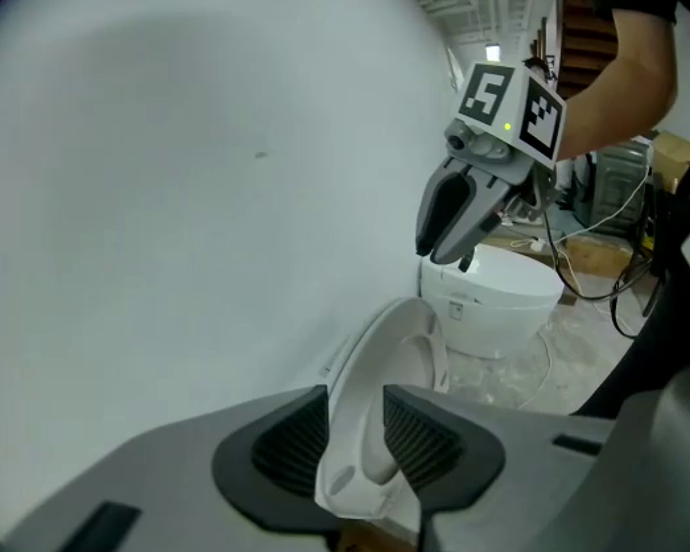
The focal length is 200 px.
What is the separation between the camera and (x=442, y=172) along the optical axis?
20.1 cm

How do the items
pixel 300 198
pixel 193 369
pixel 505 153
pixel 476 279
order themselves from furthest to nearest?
pixel 476 279, pixel 300 198, pixel 193 369, pixel 505 153

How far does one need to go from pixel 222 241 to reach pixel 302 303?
0.200 meters

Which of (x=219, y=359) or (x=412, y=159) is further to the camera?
(x=412, y=159)

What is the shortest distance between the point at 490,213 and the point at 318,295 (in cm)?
36.8

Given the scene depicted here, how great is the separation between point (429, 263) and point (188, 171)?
873 millimetres

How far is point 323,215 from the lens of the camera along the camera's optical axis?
1.440 feet

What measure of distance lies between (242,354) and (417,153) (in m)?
1.002

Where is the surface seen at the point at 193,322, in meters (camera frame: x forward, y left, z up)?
(0.252, 0.226, -0.065)

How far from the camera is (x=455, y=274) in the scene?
29.69 inches

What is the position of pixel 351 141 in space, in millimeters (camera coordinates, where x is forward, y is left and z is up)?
(482, -14, 357)

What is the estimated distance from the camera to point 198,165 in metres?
0.239

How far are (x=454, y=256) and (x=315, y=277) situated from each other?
1.014 feet

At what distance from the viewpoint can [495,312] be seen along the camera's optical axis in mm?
672

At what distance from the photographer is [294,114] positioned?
13.61 inches

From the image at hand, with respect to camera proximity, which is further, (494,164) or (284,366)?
(284,366)

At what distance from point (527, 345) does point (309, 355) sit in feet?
3.667

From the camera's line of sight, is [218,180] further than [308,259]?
No

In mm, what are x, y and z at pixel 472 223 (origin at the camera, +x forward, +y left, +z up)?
(159, -115, 49)

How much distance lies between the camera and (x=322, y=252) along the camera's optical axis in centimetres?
44.5

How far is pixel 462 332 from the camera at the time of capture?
32.46 inches

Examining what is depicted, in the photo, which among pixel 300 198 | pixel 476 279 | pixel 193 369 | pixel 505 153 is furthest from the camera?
pixel 476 279

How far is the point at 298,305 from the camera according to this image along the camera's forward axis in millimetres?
407
